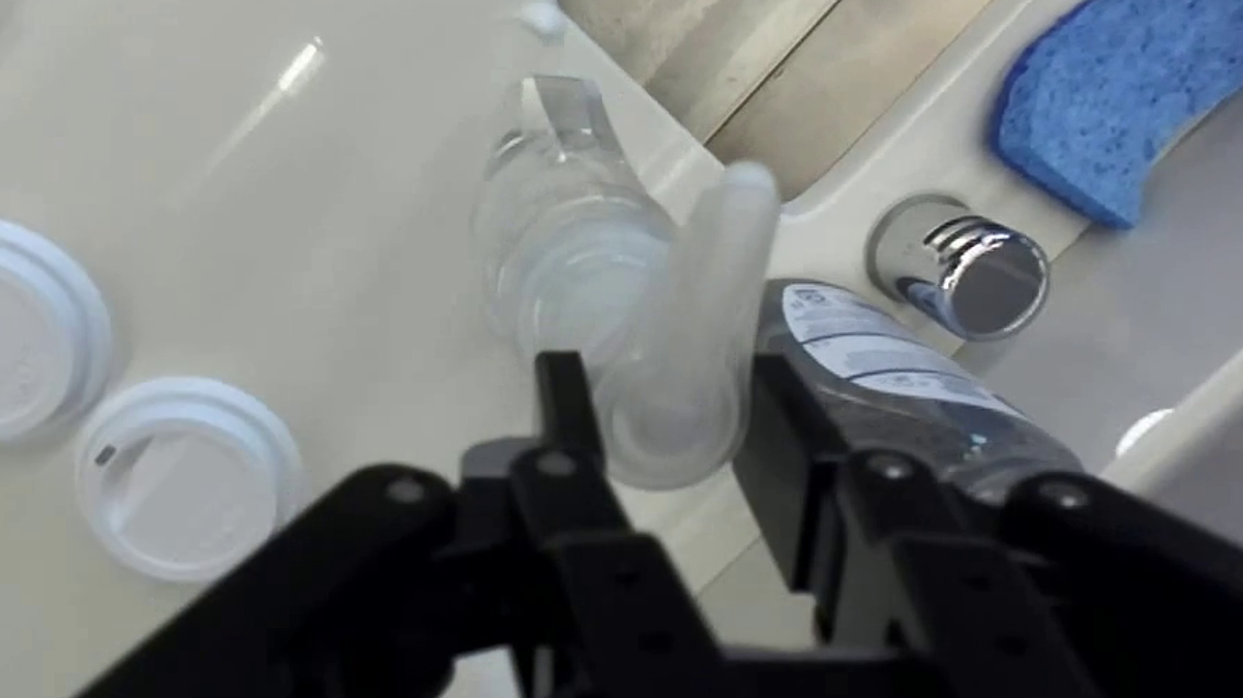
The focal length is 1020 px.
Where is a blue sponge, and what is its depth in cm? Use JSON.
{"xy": [1190, 17], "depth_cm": 36.8}
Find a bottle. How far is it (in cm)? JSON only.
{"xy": [905, 401], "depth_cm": 29.0}
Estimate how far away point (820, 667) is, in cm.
9.7
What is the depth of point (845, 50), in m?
0.528
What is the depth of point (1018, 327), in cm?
35.9
